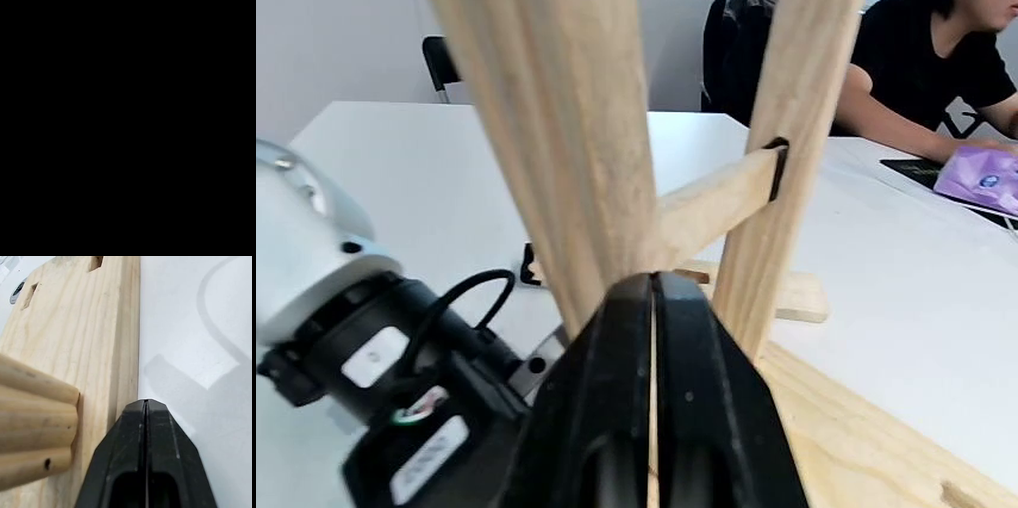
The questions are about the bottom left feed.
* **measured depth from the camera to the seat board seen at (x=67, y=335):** 13 cm
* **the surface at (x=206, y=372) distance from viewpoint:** 9 cm
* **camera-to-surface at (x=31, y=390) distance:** 7 cm
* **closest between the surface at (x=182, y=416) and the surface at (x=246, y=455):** the surface at (x=246, y=455)
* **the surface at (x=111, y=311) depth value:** 12 cm
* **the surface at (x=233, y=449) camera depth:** 7 cm
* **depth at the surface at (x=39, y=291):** 19 cm
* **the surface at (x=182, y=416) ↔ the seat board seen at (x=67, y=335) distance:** 10 cm
